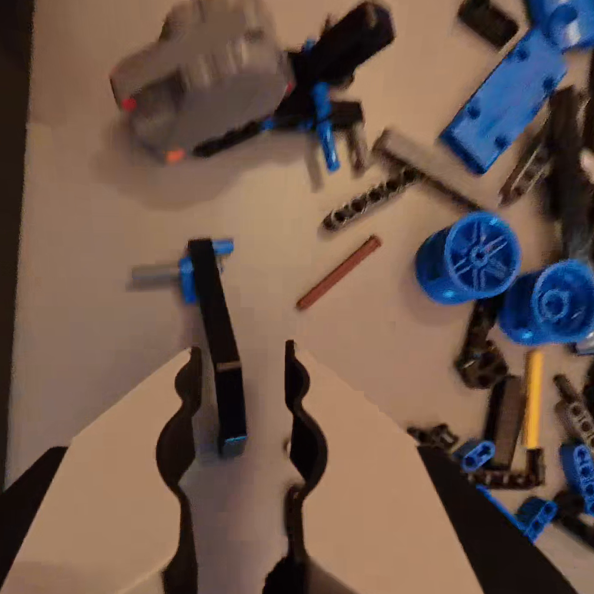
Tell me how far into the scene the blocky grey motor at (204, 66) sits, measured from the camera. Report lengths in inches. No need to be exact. Its depth is about 6 inches.
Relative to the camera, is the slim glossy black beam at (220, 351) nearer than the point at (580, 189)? Yep
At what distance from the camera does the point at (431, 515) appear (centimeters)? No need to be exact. That's 8 centimeters.
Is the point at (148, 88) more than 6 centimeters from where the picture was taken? Yep
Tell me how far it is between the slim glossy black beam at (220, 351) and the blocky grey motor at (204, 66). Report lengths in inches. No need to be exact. About 3 inches, straight-line.
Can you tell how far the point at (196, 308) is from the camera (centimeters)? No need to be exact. Around 17 centimeters.
